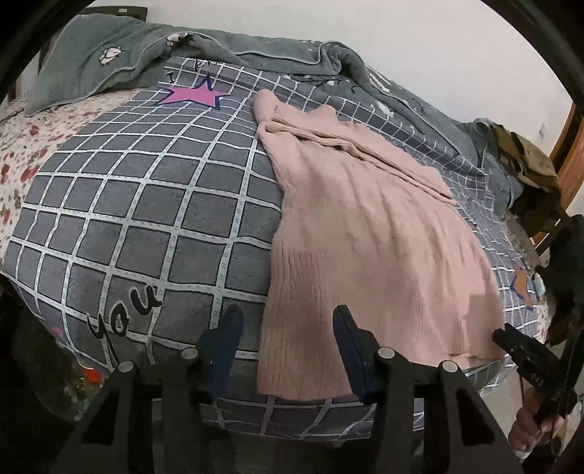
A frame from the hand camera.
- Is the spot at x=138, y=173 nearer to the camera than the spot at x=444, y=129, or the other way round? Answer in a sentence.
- In the comparison between the spot at x=444, y=129 and the spot at x=138, y=173, the closer to the camera is the spot at x=138, y=173.
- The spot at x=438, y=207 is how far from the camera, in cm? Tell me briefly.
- The spot at x=438, y=207 sits 29.2 cm from the camera.
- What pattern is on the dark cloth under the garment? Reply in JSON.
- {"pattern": "grid"}
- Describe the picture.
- A pink garment lies spread on a dark cloth with pale lines, with black gripper fingers in front of it and a bunched grey-green cloth behind.
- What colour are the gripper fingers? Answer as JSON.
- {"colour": "black"}
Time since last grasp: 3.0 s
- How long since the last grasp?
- The last grasp was 3.0 s ago.
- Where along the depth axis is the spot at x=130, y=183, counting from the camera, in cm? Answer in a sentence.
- The spot at x=130, y=183 lies at roughly 14.7 cm from the camera.
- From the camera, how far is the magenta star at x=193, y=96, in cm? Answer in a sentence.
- In this image, the depth of the magenta star at x=193, y=96 is roughly 30.5 cm.
